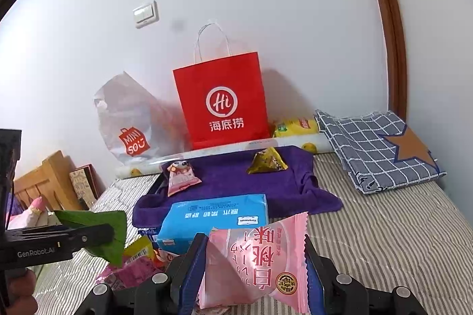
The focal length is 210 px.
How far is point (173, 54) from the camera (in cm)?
53.3
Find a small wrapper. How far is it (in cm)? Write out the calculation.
Position in the image: (267, 160)
Endpoints: (265, 148), (267, 172)
Size in pixels = sqrt((267 - 265)^2 + (172 - 148)^2) = 24 px
True size: about 5.1 cm
Depth = focal length * true size / size in pixels = 210 * 5.1 / 24 = 44.6 cm
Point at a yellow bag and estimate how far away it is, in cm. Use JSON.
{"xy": [294, 127], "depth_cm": 57.2}
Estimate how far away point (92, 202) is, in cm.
77.0
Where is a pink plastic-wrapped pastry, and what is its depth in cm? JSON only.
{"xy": [250, 264], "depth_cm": 10.4}
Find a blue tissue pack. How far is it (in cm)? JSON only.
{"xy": [186, 218], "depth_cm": 28.2}
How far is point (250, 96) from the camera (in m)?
0.492
